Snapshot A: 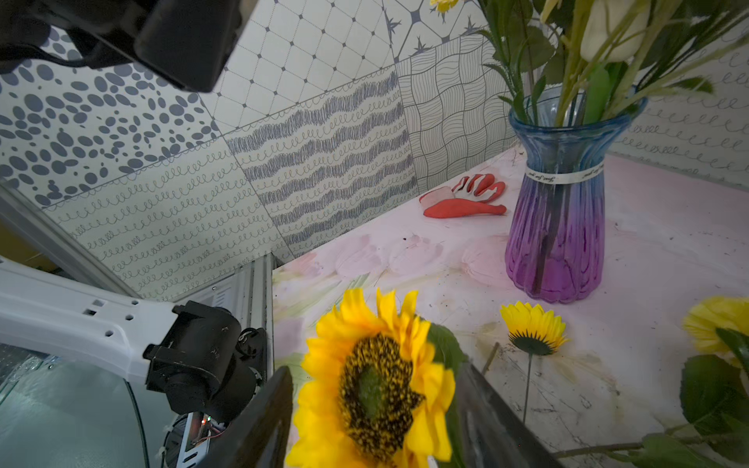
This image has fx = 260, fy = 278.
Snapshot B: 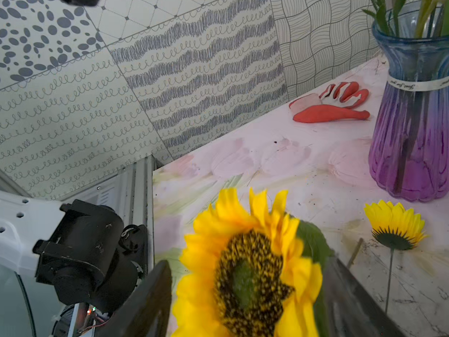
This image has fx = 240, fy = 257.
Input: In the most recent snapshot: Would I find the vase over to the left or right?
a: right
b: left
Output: a
